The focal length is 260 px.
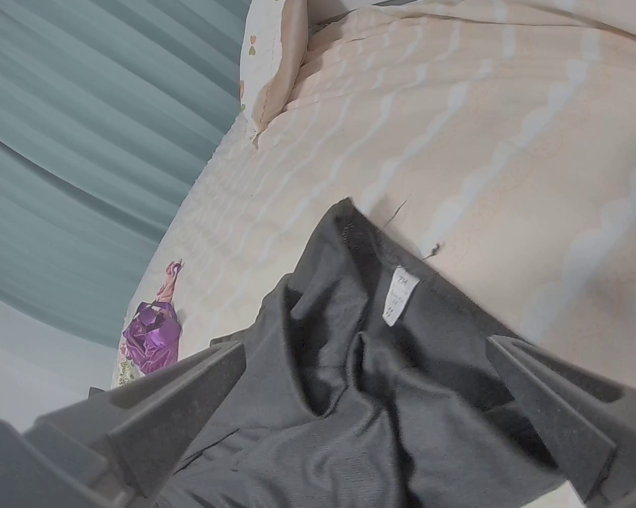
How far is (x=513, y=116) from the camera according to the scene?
0.127m

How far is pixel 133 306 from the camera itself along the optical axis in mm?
1392

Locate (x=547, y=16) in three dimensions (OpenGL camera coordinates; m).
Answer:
(0.167, 0.173, -0.098)

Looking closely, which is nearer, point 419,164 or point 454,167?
point 454,167

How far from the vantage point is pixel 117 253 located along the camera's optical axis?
65.15 inches

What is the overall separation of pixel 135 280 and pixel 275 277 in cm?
203.0

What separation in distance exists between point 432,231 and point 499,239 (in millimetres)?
43

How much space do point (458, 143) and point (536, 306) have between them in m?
0.122

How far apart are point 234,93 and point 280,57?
109.8cm

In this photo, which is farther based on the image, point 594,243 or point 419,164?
point 419,164

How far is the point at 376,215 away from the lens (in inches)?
7.76

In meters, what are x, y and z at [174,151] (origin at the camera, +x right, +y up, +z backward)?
(-0.876, 0.577, -1.422)

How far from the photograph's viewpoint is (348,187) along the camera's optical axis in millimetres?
241

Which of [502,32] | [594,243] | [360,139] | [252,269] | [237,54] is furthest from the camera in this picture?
[237,54]

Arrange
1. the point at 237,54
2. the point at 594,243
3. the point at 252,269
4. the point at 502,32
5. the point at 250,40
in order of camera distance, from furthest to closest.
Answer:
the point at 237,54 > the point at 250,40 > the point at 252,269 > the point at 502,32 > the point at 594,243

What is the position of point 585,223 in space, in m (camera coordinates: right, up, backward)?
(0.121, 0.009, -0.083)

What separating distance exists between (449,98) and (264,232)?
10.17 inches

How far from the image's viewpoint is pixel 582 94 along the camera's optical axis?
88 millimetres

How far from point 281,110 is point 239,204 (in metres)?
0.236

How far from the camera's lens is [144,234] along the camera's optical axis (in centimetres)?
170.2

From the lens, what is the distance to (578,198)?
8.8 cm

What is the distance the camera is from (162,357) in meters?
0.449
